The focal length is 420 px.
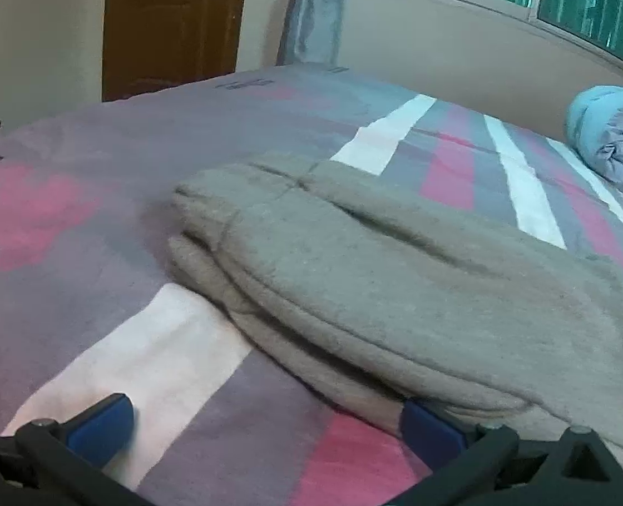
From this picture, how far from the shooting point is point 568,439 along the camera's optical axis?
0.07 meters

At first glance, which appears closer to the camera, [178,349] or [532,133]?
[178,349]

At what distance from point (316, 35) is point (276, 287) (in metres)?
1.61

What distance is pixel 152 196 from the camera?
10.65 inches

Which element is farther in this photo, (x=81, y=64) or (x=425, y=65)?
(x=81, y=64)

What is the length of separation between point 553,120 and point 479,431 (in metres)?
1.83

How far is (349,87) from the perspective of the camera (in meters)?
0.88

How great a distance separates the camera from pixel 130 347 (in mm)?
155

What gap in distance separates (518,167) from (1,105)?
216.5 cm

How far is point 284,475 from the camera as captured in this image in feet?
0.40

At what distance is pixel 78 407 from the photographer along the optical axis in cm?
12.3

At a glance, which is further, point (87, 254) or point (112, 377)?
point (87, 254)

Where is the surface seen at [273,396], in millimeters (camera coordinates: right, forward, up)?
(-14, 151, -55)

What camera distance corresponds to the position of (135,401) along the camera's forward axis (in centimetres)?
13.4

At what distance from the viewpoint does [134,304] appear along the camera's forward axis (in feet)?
0.58

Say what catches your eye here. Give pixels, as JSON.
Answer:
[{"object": "folded grey-brown fleece pants", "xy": [390, 280]}]

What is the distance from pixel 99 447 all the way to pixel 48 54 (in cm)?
233.7

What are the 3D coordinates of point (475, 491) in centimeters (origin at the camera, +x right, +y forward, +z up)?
(3.4, 6.7, -4.6)
